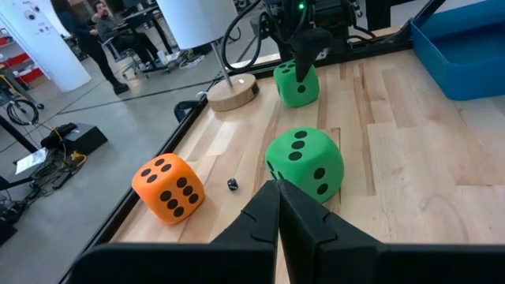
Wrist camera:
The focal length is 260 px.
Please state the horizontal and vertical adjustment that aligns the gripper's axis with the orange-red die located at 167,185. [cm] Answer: 13.5 cm to the left; 12.4 cm down
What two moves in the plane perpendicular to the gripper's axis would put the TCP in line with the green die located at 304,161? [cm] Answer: 4.7 cm to the right; 6.6 cm down
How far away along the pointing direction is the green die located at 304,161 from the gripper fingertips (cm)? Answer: Approximately 18.0 cm
